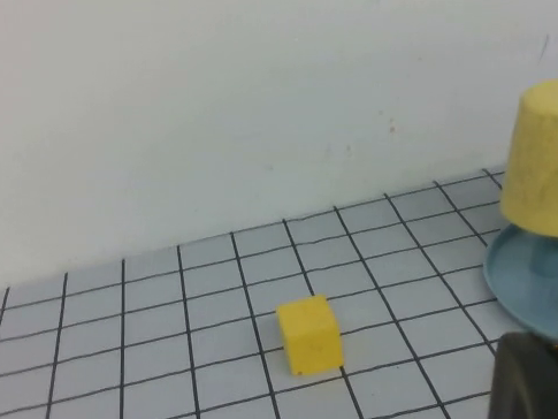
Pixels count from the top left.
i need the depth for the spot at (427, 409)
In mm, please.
426mm
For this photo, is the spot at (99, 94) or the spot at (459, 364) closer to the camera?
The spot at (459, 364)
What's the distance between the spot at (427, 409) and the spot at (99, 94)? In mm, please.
338mm
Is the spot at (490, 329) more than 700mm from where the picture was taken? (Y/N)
N
